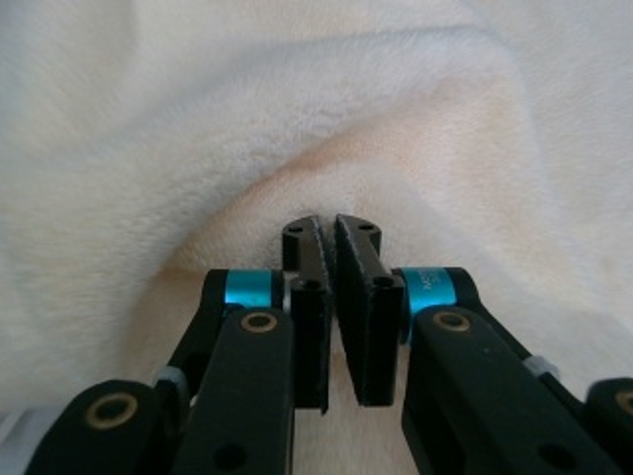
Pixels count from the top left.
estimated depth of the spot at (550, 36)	22 cm
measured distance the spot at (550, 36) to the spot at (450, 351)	22 cm
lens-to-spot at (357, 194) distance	14 cm
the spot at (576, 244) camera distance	17 cm
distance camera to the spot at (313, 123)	14 cm
